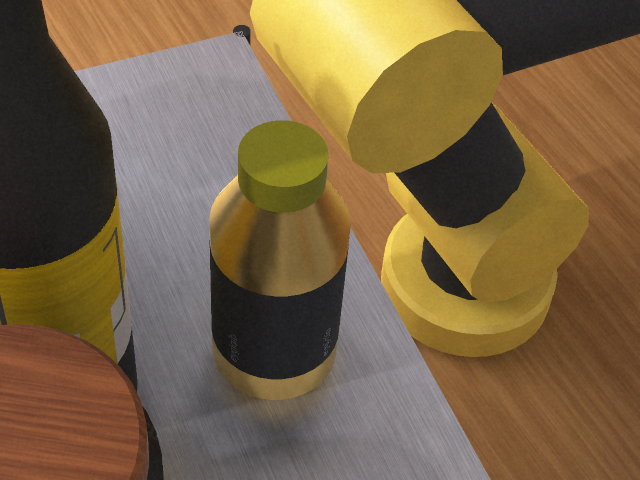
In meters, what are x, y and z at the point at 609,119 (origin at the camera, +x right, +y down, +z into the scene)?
(0.232, -0.096, 1.023)

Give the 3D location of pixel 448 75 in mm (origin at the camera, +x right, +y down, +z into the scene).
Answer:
(62, -80, 622)

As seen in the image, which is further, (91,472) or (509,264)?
(509,264)

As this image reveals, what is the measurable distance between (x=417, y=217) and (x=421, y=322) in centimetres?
7.6

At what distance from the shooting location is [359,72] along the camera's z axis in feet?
1.974

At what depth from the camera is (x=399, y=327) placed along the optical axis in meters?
0.522

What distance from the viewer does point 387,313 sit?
0.526 m

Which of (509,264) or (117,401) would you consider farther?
(509,264)

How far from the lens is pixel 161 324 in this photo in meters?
0.517

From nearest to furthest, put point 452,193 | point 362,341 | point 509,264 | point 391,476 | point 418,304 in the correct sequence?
point 391,476
point 362,341
point 452,193
point 509,264
point 418,304

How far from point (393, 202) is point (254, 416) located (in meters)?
0.480

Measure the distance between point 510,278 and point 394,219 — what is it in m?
0.149

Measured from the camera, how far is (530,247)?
801 millimetres

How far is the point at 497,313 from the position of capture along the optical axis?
2.799 feet

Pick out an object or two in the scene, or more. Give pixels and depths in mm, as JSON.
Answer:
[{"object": "bottle", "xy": [278, 264], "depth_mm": 434}]

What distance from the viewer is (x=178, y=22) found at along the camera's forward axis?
1067mm

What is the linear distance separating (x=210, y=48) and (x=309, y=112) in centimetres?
39.3

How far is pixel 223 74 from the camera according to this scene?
609mm
